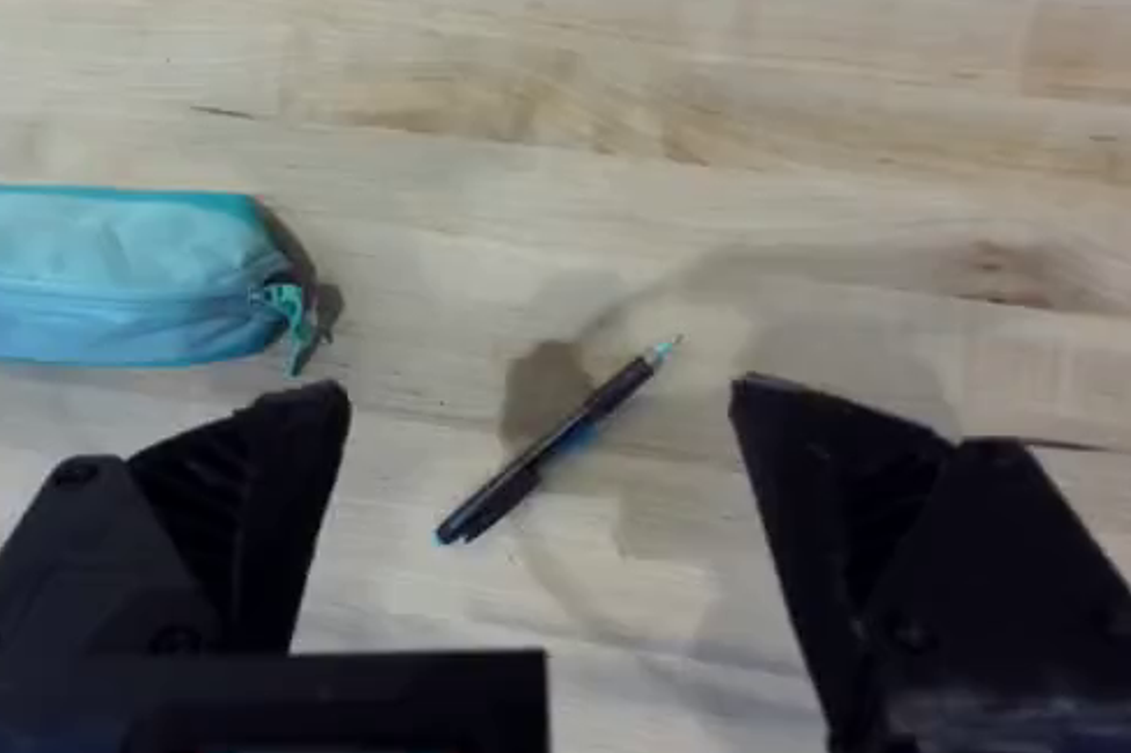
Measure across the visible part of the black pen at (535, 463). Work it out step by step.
Actual size ≈ 14.3 cm
Opposite edges: (443, 543), (677, 342)
Size in the image = √((677 − 443)² + (543 − 342)²) = 308 px
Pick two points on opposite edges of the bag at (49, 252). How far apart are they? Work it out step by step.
Actual size ≈ 8.1 cm
Opposite edges: (46, 361), (51, 187)
Size in the image = √((51 − 46)² + (361 − 187)²) = 174 px
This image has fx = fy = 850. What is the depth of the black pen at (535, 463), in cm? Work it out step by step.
Distance from the camera = focal length × actual size / size in the image = 850 × 14.3 / 308 = 39.5 cm
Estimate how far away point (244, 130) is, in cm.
41.5
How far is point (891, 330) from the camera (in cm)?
37.8
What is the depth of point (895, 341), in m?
0.378
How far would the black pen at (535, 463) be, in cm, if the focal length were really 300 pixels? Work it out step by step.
Distance from the camera = focal length × actual size / size in the image = 300 × 14.3 / 308 = 13.9 cm
